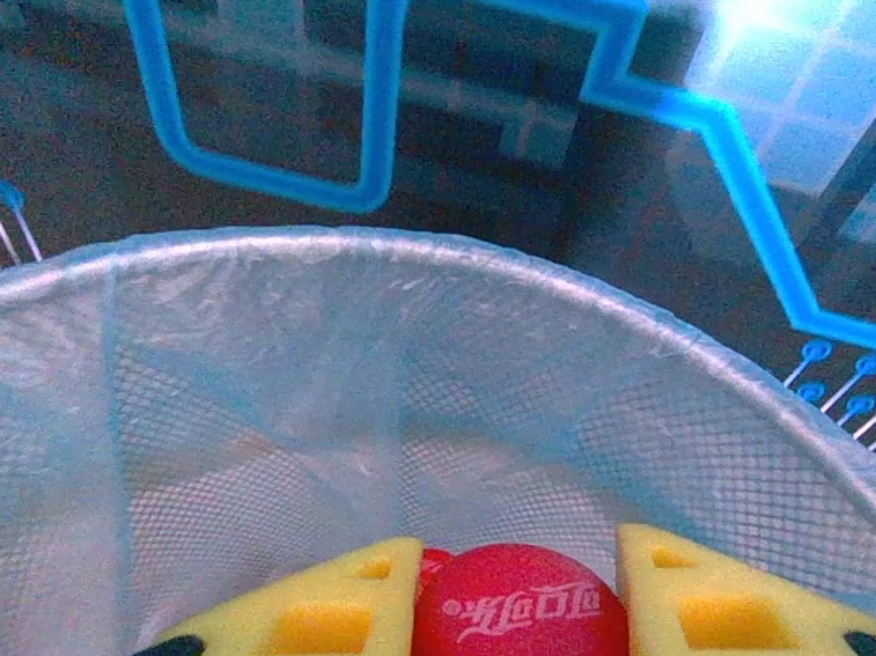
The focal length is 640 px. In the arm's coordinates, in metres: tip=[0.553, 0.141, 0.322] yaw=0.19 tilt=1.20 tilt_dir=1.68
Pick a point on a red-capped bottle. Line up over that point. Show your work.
Red-capped bottle: at (515, 648)
Going straight down, the gripper lands at: (518, 565)
Offset right in the picture ≈ -0.004 m
Offset up in the picture ≈ -0.016 m
Picture right, in the arm's axes = (cos(yaw), sin(yaw)) = (cos(0.19), sin(0.19)) = (0.982, 0.189)
Picture up, in the arm's axes = (-sin(yaw), cos(yaw)) = (-0.189, 0.982)
Move = offset right × picture right + offset up × picture up = -0.004 × (0.982, 0.189) + (-0.016) × (-0.189, 0.982) = (-0.001, -0.016) m
Target = tip + move = (0.553, 0.141) + (-0.001, -0.016) = (0.552, 0.125) m
Distance to move = √((-0.001)² + (-0.016)²) = 0.016 m
Lined up already (within 0.02 m)? 0.016 < 0.02, so yes
